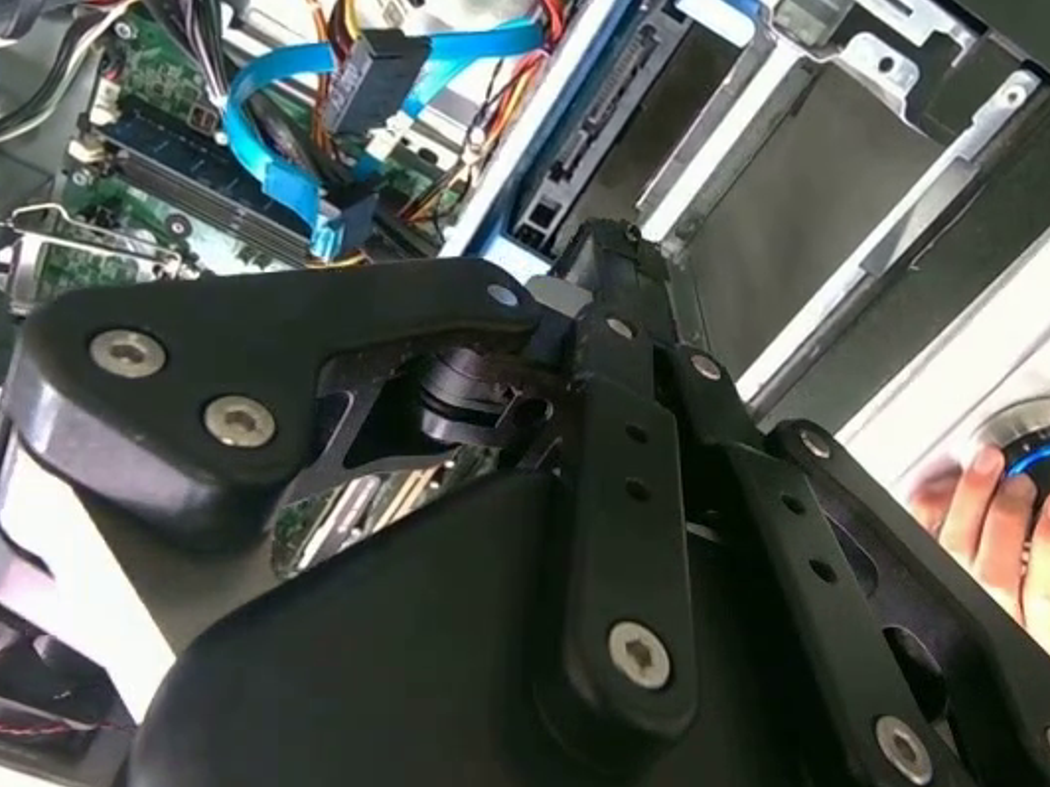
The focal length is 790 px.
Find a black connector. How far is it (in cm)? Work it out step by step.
Location: (375, 77)
Opposite edges: (343, 135), (402, 32)
Apparent span = sqrt((402 - 343)**2 + (135 - 32)**2) = 119 px
True span ~ 2.3 cm
Depth = focal length * true span / apparent span = 790 * 2.3 / 119 = 15.3 cm
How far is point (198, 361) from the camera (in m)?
0.07
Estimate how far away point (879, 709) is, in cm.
6.8
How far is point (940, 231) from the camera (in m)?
0.17
